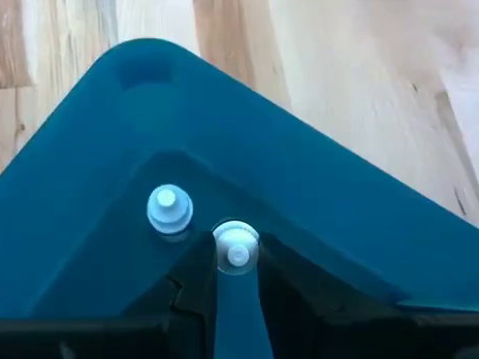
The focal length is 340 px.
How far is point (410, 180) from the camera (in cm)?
17.0
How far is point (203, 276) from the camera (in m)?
0.074
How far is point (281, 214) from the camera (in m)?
0.160
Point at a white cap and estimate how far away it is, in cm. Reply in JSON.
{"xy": [168, 201], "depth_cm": 11.3}
